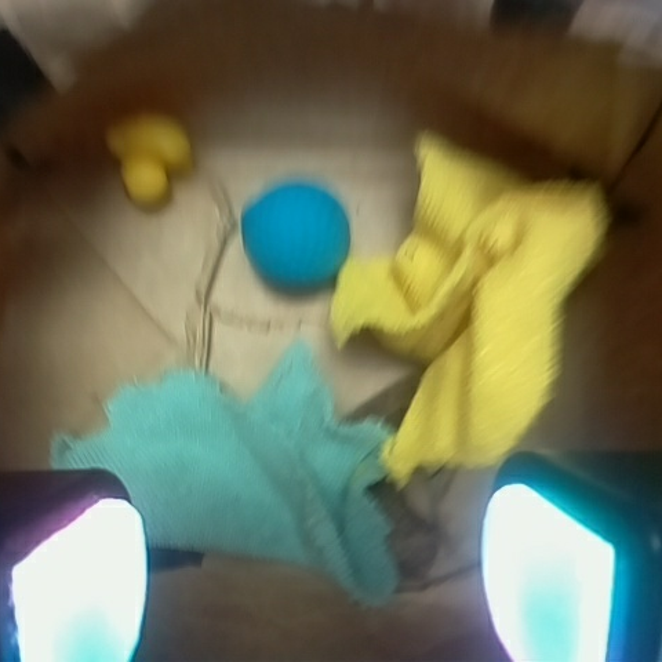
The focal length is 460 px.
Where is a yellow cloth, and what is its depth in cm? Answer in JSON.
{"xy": [484, 317], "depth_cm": 12.2}
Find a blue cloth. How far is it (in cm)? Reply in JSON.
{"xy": [236, 476], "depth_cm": 16.3}
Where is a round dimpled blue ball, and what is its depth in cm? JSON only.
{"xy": [295, 235], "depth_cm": 15.2}
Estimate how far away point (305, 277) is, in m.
0.160
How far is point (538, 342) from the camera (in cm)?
11.9
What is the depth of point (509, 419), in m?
0.119
